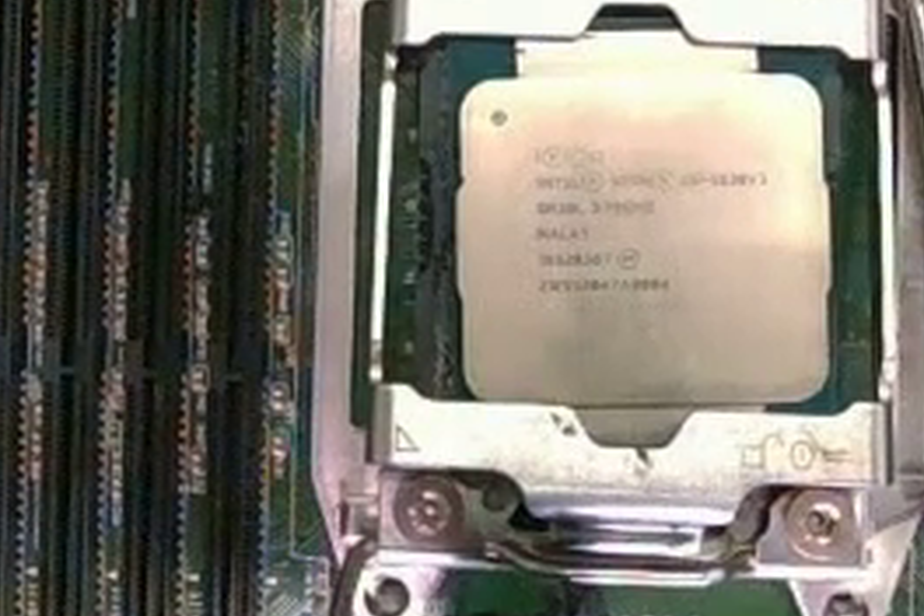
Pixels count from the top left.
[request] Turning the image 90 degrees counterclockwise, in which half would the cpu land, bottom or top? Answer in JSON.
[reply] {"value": "top"}
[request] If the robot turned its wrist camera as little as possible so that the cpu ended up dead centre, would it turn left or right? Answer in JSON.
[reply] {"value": "right"}
